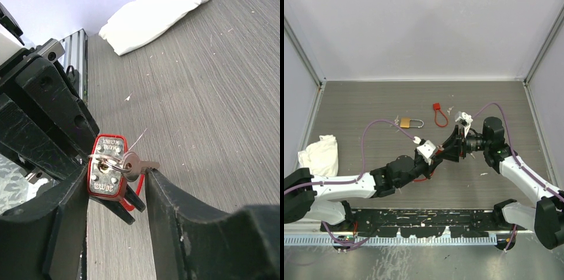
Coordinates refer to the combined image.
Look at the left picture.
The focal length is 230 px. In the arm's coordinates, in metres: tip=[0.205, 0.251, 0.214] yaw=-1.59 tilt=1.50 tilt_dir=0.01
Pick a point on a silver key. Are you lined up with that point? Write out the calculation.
Silver key: at (138, 165)
Spot straight below the gripper: (117, 170)
Offset right in the picture ≈ 0.018 m
Offset up in the picture ≈ -0.007 m, after correcting for the viewing angle (in raw pixels, the point is above the landing spot)
Picture right, in the arm's axes = (cos(yaw), sin(yaw)) = (cos(-1.59), sin(-1.59)) = (-0.019, -1.000)
Picture up, in the arm's axes = (-sin(yaw), cos(yaw)) = (1.000, -0.019)
Move = offset right × picture right + offset up × picture up = 0.018 × (-0.019, -1.000) + (-0.007) × (1.000, -0.019) = (-0.007, -0.018) m
New position = tip + move = (0.205, 0.251) + (-0.007, -0.018) = (0.198, 0.233) m
Distance to move = √((-0.007)² + (-0.018)²) = 0.019 m
Lined up (within 0.02 m)? 0.019 < 0.02, so yes
